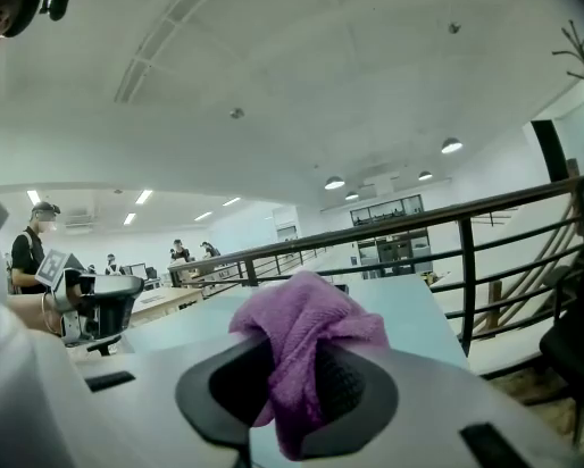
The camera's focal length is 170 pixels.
- Can you tell if the point at column 224, row 344 is more than 10 centimetres away from the camera?
- no
- How far apart, point to point, are the point at column 224, row 344 and the point at column 416, row 334? Round it. Reply in plain English.
- 50 centimetres
- Of the two, the point at column 369, row 342 and the point at column 297, row 244, which one is farther back? Reply in plain English.
- I'd go with the point at column 297, row 244.
